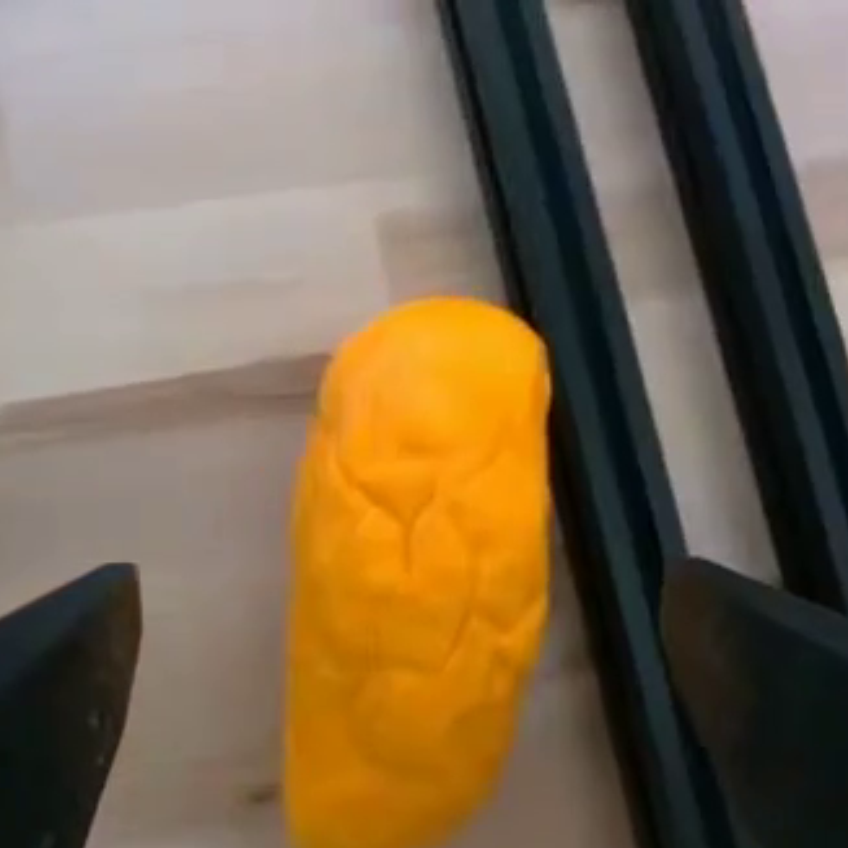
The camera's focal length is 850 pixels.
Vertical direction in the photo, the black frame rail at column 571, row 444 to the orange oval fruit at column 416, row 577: down.
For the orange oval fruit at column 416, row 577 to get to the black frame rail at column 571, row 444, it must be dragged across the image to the right.
